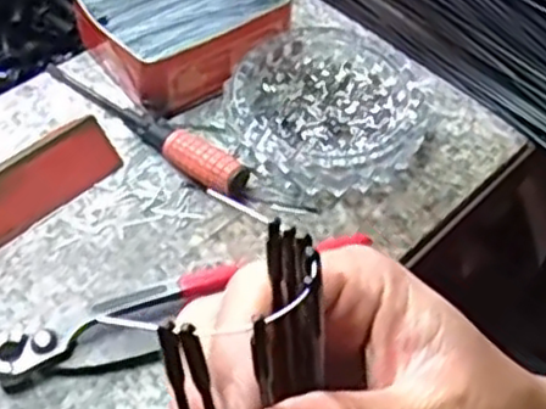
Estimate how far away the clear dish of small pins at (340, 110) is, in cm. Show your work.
Opposite edges: (222, 108), (432, 108)
Real span ≈ 13.3 cm
Span in the image = 432 - 222 = 210 px
Focal length ≈ 810 px
Distance = focal length · real span / span in the image = 810 · 13.3 / 210 = 51.3 cm
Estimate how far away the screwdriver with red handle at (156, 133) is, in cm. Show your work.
Opposite edges: (46, 69), (246, 189)
Real span ≈ 14.2 cm
Span in the image = √((246 - 46)² + (189 - 69)²) = 233 px
Distance = focal length · real span / span in the image = 810 · 14.2 / 233 = 49.4 cm
